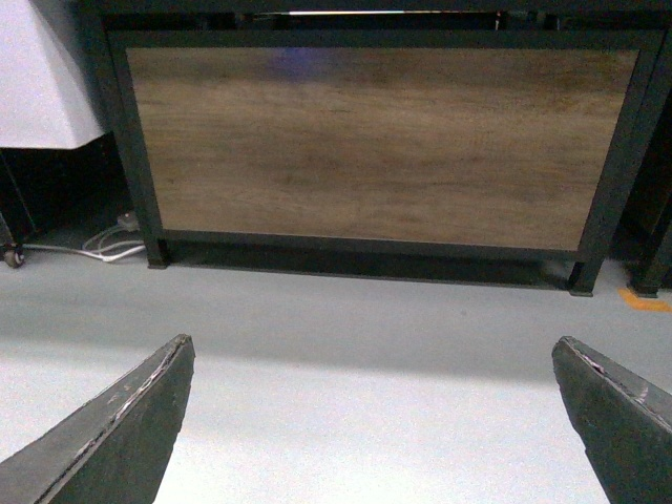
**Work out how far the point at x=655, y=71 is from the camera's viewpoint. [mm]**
The depth is 756 mm.

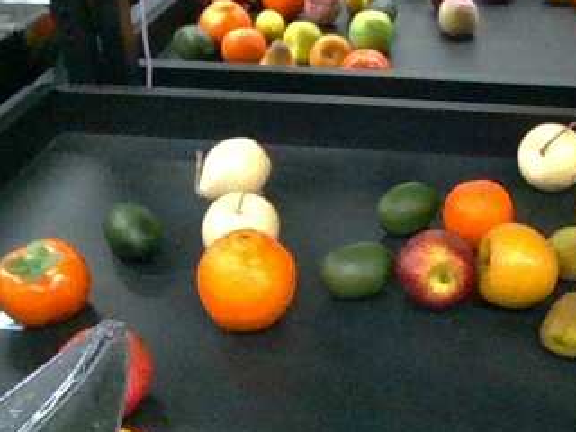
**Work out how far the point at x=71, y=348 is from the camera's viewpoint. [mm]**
The depth is 96 mm.

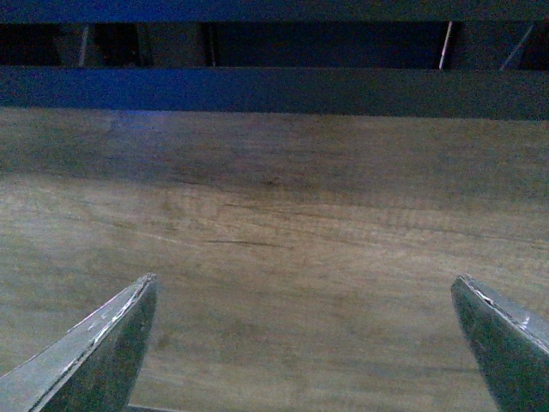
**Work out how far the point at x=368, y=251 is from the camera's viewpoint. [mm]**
The depth is 291 mm.

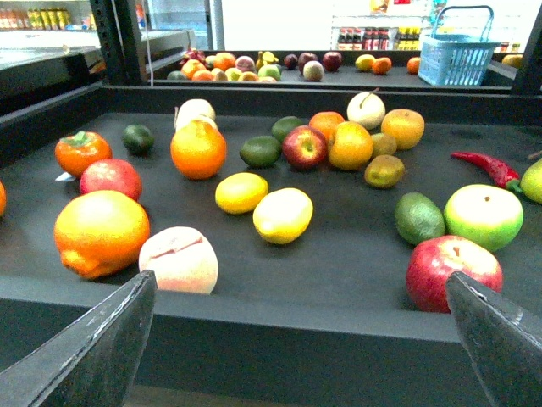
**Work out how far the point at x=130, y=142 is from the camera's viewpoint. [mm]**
The depth is 672 mm.

